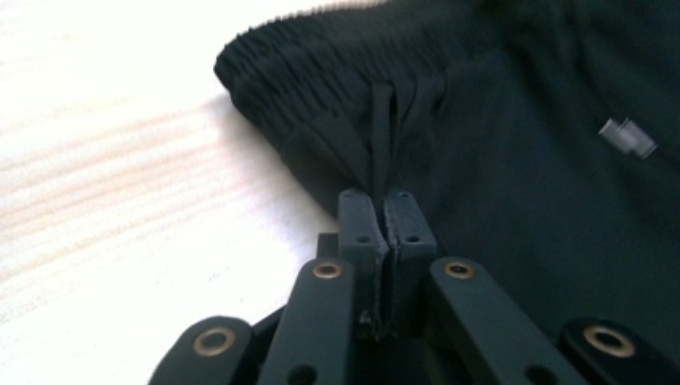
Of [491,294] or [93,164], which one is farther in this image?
[93,164]

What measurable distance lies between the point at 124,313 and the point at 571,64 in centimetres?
25.6

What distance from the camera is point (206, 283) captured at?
0.386 ft

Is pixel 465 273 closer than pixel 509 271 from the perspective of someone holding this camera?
Yes

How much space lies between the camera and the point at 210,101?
0.154m

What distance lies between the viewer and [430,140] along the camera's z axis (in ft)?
0.513

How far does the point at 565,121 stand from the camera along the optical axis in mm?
192

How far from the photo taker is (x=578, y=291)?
0.145m

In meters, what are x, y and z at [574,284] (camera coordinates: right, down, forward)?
(0.100, 0.039, 0.146)

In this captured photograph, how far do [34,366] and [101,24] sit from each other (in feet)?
0.471

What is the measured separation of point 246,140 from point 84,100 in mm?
66

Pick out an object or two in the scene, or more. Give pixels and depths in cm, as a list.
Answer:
- ribbed waistband (335, 97): 13.7 cm

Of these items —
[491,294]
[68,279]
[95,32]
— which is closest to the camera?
[491,294]

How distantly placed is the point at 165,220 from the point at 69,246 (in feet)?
0.097

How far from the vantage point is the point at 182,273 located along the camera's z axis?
0.117m

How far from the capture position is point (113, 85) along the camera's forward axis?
146 mm

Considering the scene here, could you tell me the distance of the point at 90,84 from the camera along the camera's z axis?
14.4 cm

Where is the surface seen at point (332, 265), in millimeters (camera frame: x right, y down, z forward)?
(-2, 15, 71)
